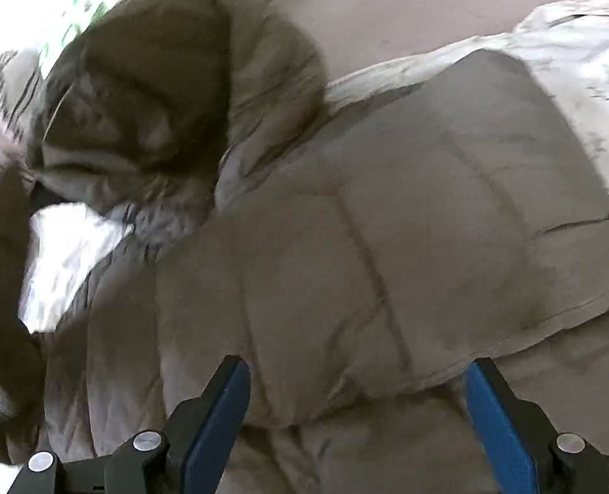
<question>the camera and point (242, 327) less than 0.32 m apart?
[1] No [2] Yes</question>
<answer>[2]</answer>
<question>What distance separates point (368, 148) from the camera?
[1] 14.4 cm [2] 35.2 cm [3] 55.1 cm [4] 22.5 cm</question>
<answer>[4]</answer>
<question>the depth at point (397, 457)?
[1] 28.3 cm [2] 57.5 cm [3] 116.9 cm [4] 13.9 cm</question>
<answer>[4]</answer>
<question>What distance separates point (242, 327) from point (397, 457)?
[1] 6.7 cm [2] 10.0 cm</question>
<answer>[2]</answer>
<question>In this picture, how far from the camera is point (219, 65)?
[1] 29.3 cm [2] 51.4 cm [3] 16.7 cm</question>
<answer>[1]</answer>
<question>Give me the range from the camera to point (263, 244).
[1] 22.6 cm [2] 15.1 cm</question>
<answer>[1]</answer>
